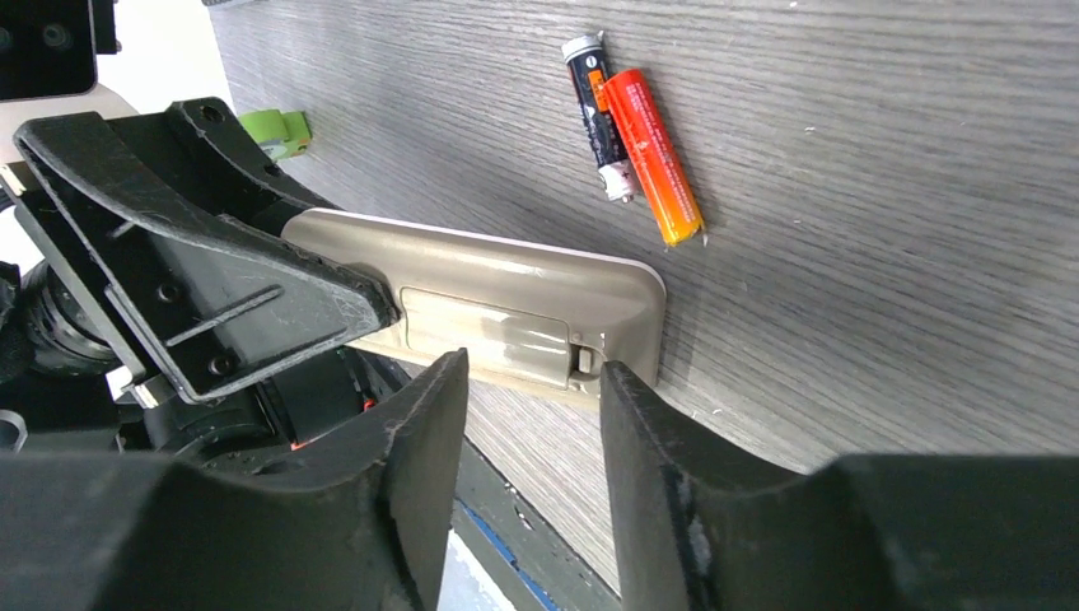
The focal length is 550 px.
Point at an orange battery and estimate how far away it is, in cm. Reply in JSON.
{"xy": [627, 94], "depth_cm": 13.1}
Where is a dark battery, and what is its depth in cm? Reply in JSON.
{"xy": [582, 51], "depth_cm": 13.8}
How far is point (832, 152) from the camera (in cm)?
10.7
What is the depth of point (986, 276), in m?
0.094
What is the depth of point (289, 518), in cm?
4.7
